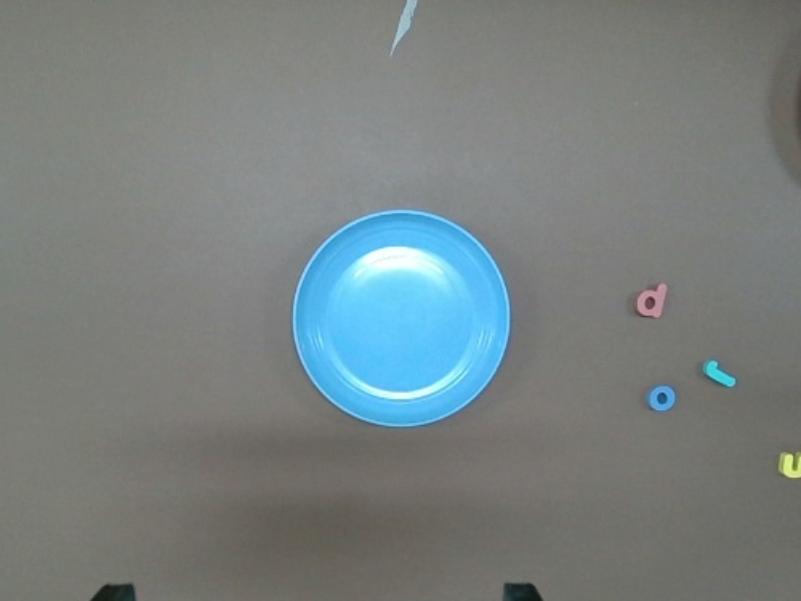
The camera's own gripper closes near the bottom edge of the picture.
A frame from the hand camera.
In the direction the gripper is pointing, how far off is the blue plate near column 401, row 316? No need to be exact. 43 centimeters
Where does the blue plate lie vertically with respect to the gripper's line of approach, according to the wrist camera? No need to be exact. up by 7 centimeters
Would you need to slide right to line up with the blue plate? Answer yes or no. yes
